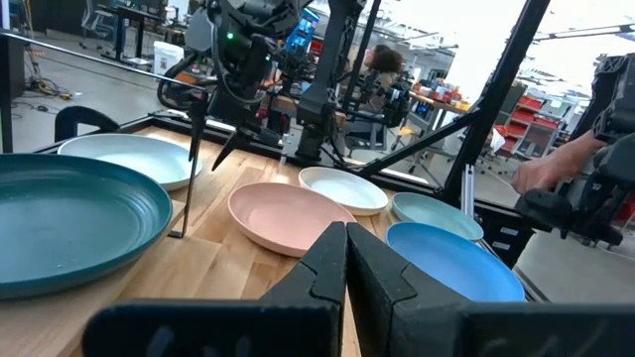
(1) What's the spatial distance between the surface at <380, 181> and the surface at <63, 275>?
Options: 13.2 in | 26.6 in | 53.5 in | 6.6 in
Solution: 26.6 in
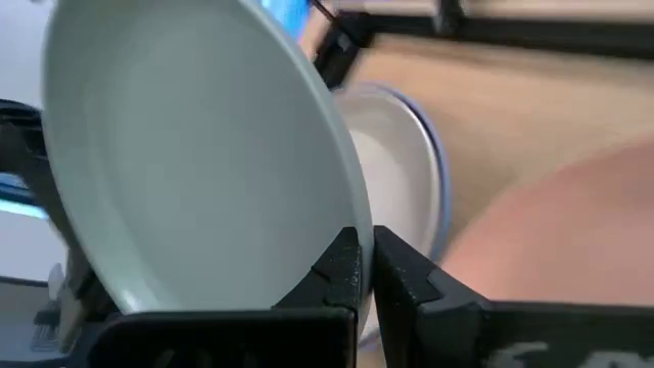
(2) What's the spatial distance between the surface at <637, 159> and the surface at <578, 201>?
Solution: 0.9 in
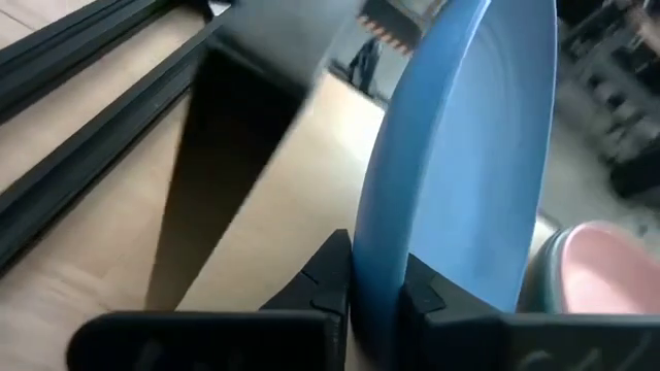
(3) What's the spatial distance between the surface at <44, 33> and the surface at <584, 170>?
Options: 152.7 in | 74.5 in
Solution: 152.7 in
